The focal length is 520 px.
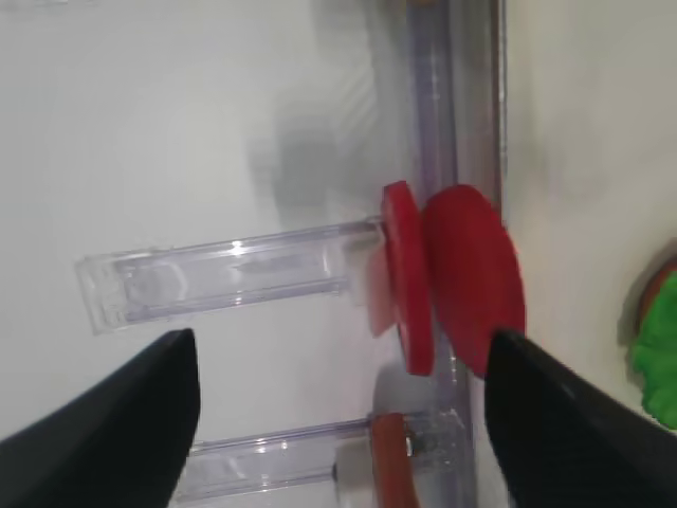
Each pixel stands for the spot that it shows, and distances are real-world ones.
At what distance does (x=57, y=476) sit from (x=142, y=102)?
0.197m

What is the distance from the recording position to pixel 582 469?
0.077 metres

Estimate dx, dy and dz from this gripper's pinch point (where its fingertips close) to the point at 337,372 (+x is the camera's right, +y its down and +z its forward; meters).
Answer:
(-0.002, 0.048, 0.156)

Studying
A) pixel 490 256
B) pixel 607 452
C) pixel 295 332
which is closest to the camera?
pixel 607 452

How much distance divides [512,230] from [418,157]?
61 millimetres

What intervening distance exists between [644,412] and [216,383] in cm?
23.8

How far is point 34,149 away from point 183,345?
0.177 m

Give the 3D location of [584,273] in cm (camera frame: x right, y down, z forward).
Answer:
(12.5, 2.2, 26.6)

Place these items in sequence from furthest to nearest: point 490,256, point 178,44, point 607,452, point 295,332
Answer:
point 295,332, point 178,44, point 490,256, point 607,452

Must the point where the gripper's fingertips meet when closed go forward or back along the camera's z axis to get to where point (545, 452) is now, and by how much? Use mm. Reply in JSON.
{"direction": "back", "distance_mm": 31}

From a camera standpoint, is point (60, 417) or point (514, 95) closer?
point (60, 417)

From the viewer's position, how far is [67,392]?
10.76 inches

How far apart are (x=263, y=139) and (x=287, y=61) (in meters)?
0.036

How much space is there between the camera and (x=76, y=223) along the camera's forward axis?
9.73 inches

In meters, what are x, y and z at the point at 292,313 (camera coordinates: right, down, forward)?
(-0.024, 0.043, 0.266)

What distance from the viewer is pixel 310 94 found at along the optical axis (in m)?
0.235

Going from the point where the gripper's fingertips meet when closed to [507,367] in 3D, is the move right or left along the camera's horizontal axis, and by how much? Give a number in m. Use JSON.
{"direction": "right", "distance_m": 0.033}

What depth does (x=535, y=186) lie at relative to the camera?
0.825 ft

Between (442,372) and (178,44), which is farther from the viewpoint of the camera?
(442,372)

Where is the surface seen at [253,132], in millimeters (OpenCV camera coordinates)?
(-40, -45, 239)

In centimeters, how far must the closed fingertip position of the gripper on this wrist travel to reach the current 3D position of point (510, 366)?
3.7

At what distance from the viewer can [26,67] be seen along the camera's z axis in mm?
226

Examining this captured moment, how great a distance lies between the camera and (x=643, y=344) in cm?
25.4

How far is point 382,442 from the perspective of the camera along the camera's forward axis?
229 millimetres

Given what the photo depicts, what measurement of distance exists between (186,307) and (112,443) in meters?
0.189

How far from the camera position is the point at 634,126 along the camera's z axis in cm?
24.4
